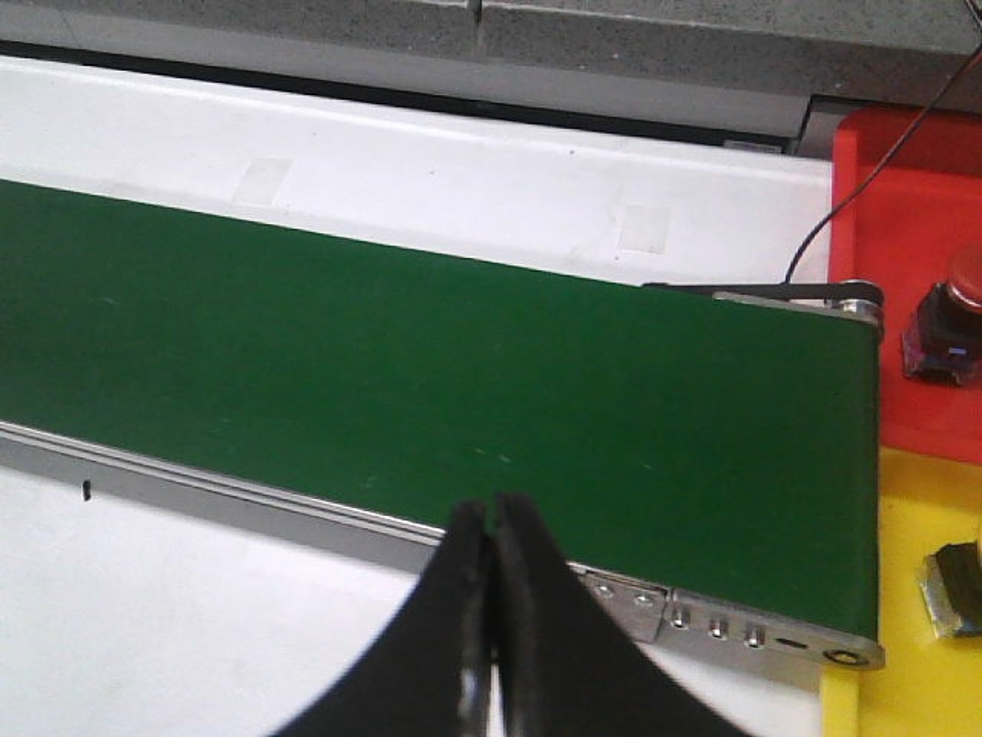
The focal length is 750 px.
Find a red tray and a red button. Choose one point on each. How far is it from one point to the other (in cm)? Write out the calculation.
Red tray: at (895, 238), depth: about 47.0 cm
Red button: at (967, 261), depth: about 36.2 cm
Difference across the image: about 3.6 cm
Depth difference = 47.0 - 36.2 = 10.8 cm
Straight-line distance = sqrt(difference across the image^2 + depth difference^2) = sqrt(3.6^2 + 10.8^2) = 11.4 cm
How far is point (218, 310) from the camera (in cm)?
39.3
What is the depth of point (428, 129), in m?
0.57
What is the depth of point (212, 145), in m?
0.58
